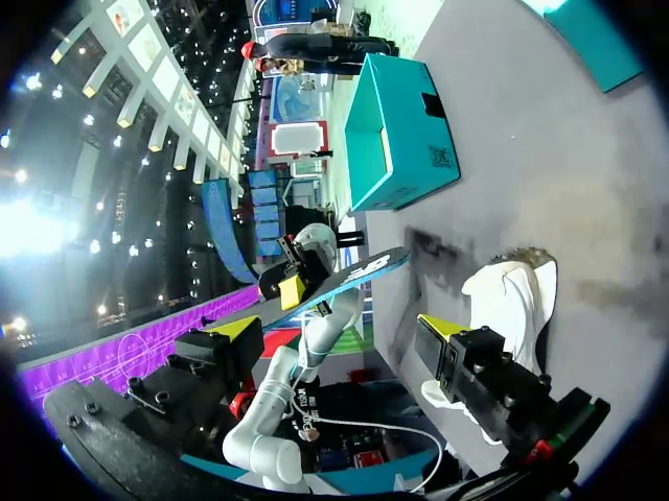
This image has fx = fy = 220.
Seen from the camera, pixel x=384, y=212 lies at a depth of 0.80 m.
The actual distance between pixel x=363, y=153 and pixel x=226, y=96 is close to 9.43 m.
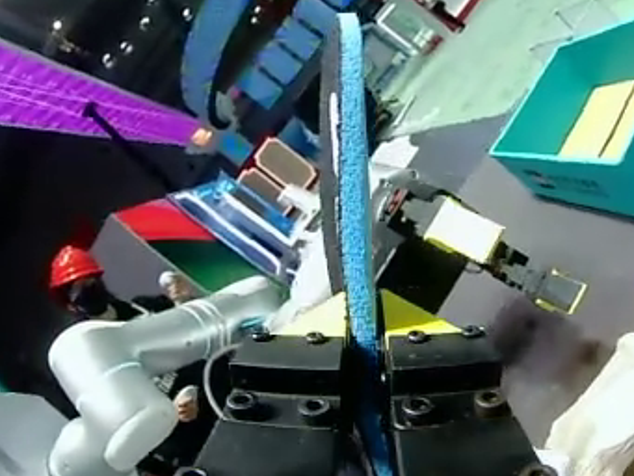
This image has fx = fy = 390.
Seen from the camera, pixel x=158, y=153 lies at a depth of 8.02 m.
The actual distance between pixel x=36, y=123 and pixel x=302, y=51 is close to 5.84 m.
